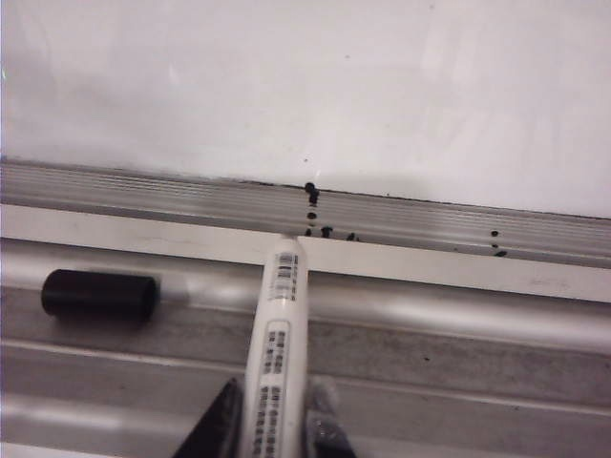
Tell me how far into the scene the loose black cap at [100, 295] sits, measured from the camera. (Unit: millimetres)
Depth: 140 millimetres.
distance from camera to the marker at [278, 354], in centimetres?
Roughly 10.8 centimetres.
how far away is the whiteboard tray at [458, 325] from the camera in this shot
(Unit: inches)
About 5.9 inches.
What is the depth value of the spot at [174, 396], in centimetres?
The depth is 12.0 centimetres.
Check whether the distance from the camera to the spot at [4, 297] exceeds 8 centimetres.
Yes.
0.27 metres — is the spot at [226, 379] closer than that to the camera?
Yes.
